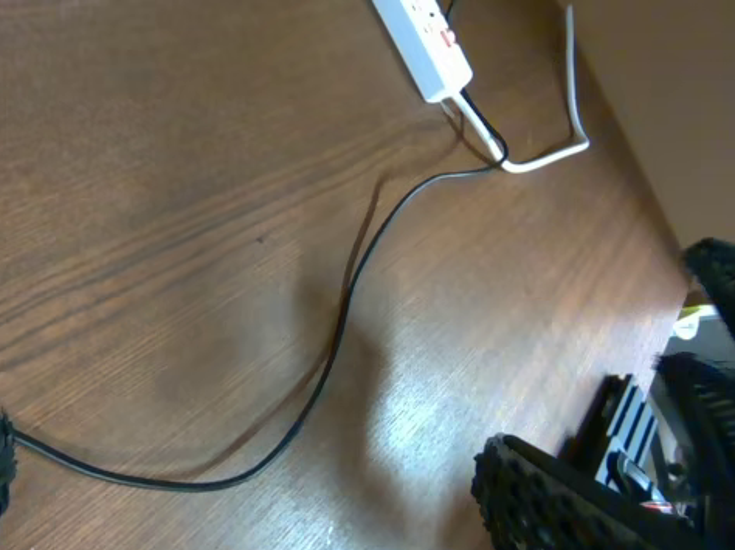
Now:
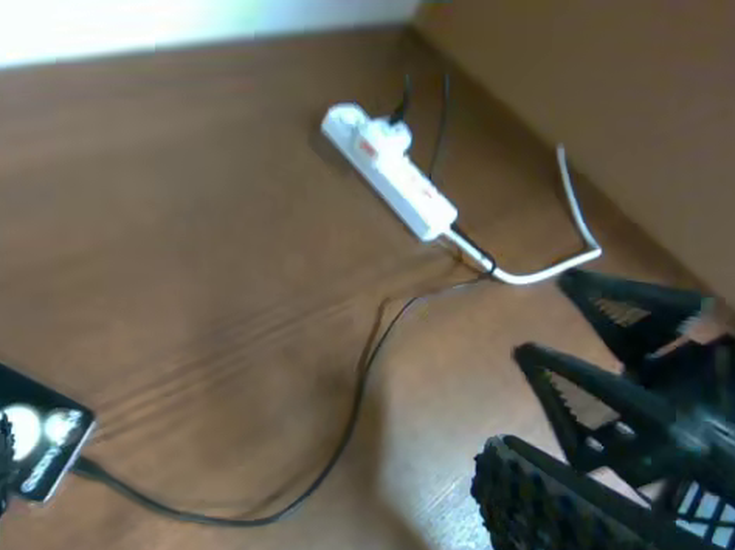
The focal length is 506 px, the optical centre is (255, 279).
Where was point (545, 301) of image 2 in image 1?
[533, 196]
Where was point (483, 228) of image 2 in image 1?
[484, 96]
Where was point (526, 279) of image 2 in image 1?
[521, 168]
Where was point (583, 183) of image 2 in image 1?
[581, 57]
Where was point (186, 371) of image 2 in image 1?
[128, 264]
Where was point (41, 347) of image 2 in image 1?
out of view
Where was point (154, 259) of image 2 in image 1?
[77, 77]
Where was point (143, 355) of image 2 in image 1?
[61, 237]
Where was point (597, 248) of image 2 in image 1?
[585, 140]
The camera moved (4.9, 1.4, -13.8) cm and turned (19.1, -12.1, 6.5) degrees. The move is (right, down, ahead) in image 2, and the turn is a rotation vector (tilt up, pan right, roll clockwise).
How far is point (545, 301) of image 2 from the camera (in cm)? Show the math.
In image 1: (533, 196)
Lens distortion: small
With the camera's turn undone = (533, 196) rotated by (-19.1, 12.1, -6.5) degrees = (686, 324)
Shift in x = 686 - 545 = 141 px
Pixels from centre = 686 - 255 = 431 px
Depth = (focal length · move right - pixels from centre · move ahead) / shift = (506 · 4.9 - 431 · (-13.8)) / 141 = (2479.4 - (-5947.8)) / 141 = 8427.2 / 141 = 59.8 cm
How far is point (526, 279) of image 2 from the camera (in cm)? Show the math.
In image 1: (521, 168)
Lens distortion: small
With the camera's turn undone = (521, 168) rotated by (-19.1, 12.1, -6.5) degrees = (659, 296)
Shift in x = 659 - 526 = 133 px
Pixels from centre = 659 - 255 = 404 px
Depth = (focal length · move right - pixels from centre · move ahead) / shift = (506 · 4.9 - 404 · (-13.8)) / 133 = (2479.4 - (-5575.2)) / 133 = 8054.6 / 133 = 60.6 cm
